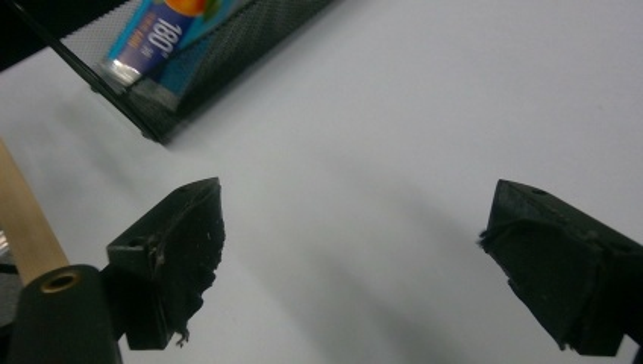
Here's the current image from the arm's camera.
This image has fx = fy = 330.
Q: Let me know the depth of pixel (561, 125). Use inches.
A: Roughly 8.5 in
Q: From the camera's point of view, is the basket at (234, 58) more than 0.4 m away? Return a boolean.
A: False
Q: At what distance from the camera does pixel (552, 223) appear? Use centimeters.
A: Roughly 7.2 cm
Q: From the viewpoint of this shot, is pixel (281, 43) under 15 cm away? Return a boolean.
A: False
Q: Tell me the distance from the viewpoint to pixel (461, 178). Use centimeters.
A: Roughly 20.9 cm
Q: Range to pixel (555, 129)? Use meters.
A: Roughly 0.215 m
